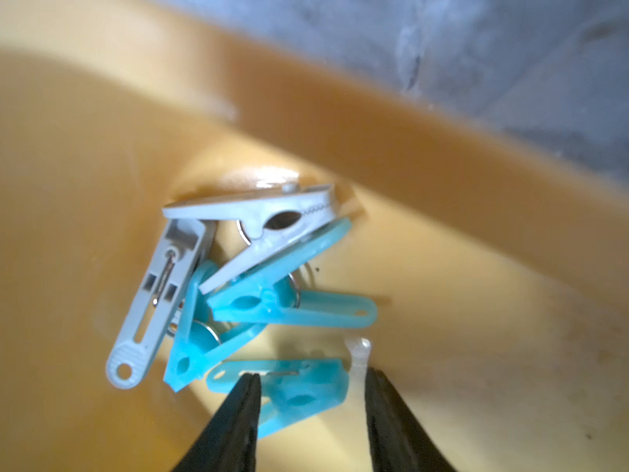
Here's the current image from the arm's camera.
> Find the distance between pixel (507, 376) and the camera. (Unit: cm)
8.5 cm
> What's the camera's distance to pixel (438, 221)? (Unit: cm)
7.8 cm
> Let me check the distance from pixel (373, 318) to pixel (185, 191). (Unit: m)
0.074 m
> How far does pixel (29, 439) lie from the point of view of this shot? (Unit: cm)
7.7 cm
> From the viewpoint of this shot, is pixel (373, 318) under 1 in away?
nope
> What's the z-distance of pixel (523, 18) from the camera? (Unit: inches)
2.5 in
